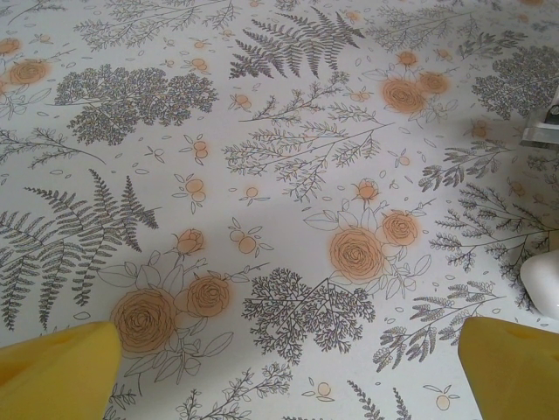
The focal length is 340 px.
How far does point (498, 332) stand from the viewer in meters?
0.082

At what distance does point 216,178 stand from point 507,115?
287 mm

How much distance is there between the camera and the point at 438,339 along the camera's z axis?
22.2 cm

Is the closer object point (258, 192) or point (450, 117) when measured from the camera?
point (258, 192)

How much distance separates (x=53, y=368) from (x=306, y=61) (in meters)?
0.324

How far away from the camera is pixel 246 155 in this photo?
272mm

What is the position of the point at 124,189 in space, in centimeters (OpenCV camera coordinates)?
(-11.5, -1.5, 24.7)

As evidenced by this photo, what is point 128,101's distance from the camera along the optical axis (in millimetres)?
285

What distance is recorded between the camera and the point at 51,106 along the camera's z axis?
10.78 inches

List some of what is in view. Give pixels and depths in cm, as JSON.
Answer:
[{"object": "white tablecloth", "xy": [262, 131], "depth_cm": 28.5}]

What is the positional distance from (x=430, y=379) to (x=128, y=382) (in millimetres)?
180

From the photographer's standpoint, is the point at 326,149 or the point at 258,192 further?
the point at 326,149

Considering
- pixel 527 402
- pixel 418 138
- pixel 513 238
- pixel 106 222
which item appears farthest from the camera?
pixel 418 138

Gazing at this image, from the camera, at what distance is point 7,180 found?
240mm

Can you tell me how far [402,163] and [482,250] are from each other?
0.092 meters

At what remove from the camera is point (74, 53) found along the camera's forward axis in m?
0.303

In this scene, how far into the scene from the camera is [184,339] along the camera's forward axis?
205 millimetres

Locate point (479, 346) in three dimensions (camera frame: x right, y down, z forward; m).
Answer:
(0.052, 0.035, 0.088)
